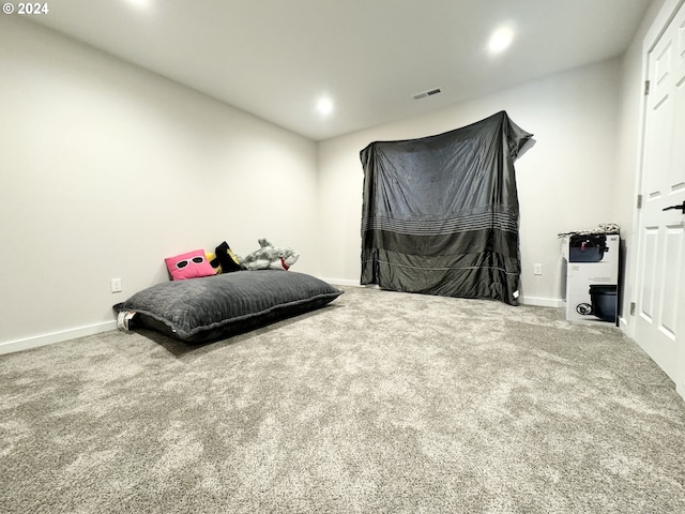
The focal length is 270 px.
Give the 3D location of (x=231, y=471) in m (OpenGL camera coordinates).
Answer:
(-0.35, -0.68, -0.86)

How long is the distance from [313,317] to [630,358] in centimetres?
221

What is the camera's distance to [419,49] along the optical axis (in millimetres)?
2350

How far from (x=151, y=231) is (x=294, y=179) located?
213 cm

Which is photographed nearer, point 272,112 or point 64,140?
point 64,140

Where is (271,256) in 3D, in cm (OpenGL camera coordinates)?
(-80, 1, -307)

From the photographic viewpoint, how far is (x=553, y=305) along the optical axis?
285 cm

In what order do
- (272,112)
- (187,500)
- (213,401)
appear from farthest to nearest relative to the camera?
(272,112), (213,401), (187,500)

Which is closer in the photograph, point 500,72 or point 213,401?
point 213,401

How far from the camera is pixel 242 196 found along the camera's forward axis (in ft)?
11.2

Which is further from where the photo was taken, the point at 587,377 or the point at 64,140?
the point at 64,140

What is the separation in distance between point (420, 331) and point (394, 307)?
74cm

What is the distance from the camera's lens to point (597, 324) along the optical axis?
7.21 ft

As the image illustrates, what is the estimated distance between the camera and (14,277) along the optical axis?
1.91 metres

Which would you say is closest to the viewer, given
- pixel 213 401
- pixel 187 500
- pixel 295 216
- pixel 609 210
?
pixel 187 500

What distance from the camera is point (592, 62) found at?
257cm

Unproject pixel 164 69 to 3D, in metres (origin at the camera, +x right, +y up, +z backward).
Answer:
(-1.69, 1.78, -2.57)

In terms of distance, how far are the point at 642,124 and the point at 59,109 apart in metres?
4.29

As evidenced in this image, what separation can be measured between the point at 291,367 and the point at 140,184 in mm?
2264

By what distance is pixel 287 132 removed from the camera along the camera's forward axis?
400 centimetres

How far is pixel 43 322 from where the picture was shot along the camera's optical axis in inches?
79.4

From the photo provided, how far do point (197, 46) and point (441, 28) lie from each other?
1.99 metres

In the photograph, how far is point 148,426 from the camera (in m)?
1.08
